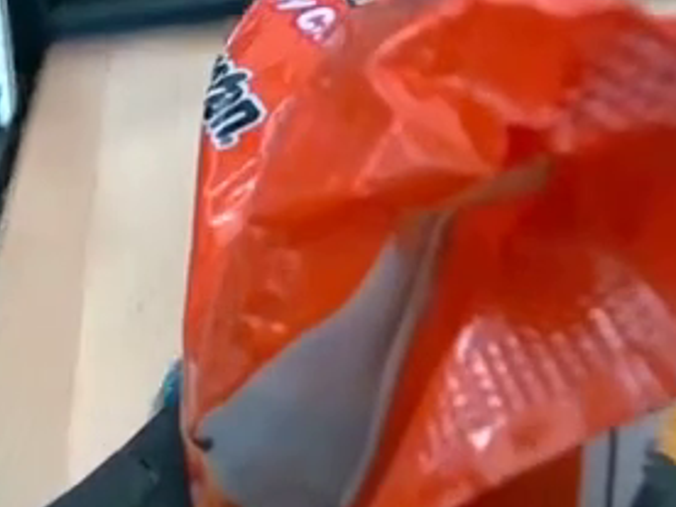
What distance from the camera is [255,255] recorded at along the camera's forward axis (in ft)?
0.20

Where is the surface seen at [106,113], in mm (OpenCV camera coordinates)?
(-142, -85, 480)

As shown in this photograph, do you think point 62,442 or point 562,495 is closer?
point 562,495

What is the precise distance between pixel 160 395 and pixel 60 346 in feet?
0.18

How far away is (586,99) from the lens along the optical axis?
0.175ft

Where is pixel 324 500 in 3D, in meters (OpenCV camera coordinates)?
(-0.001, 0.020, 0.064)

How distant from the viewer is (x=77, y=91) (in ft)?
1.65

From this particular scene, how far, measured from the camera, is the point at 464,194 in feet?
0.18

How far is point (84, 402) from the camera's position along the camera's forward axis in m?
0.31

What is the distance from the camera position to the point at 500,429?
5.4 centimetres

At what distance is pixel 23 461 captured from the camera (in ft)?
0.94

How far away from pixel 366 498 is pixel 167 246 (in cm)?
32.9

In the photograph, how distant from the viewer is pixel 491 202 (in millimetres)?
56

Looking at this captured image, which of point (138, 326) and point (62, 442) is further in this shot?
point (138, 326)

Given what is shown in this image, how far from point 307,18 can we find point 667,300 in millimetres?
60

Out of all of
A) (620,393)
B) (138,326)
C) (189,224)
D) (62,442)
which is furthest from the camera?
(189,224)
